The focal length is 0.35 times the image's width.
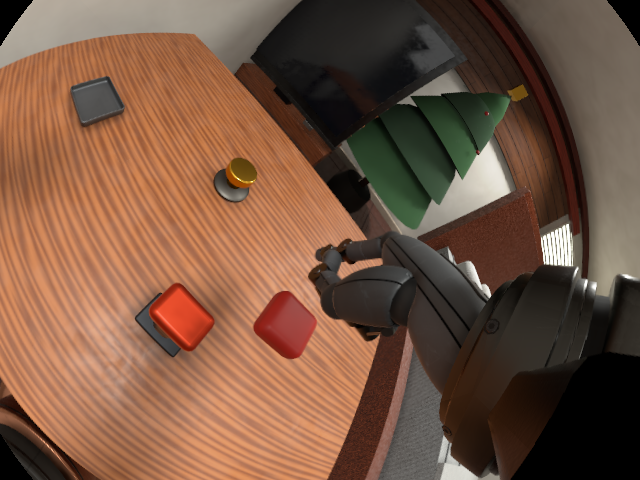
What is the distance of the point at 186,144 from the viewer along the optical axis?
412 mm

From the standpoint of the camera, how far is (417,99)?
1.349m

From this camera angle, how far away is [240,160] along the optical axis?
431 millimetres

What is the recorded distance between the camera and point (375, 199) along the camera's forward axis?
2.927 metres

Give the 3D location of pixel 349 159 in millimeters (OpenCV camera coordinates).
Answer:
(381, -1039, 2766)

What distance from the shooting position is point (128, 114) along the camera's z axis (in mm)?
312

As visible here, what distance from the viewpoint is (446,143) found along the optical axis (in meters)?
1.270

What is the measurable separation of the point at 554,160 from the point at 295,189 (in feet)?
10.480

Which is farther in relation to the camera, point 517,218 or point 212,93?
point 517,218

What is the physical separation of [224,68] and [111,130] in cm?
52.8

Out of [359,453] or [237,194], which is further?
[359,453]

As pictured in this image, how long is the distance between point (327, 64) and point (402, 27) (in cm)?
52.7

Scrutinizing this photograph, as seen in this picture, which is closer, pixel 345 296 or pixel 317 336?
pixel 345 296

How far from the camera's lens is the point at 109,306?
0.707 feet

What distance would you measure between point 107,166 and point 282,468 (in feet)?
2.151

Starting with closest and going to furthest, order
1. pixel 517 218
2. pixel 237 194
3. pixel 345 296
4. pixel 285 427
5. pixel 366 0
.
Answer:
pixel 345 296
pixel 285 427
pixel 237 194
pixel 366 0
pixel 517 218

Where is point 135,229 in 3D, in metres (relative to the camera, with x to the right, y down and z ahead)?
(-0.306, -0.017, 0.286)

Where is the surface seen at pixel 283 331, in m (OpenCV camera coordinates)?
(-0.027, 0.067, 0.155)

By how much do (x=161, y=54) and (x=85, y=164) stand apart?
1.622 ft

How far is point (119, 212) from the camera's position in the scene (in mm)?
270

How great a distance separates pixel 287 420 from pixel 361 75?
1.558m

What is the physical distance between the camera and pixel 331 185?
82.58 inches

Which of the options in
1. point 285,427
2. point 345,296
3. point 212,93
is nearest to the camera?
point 345,296
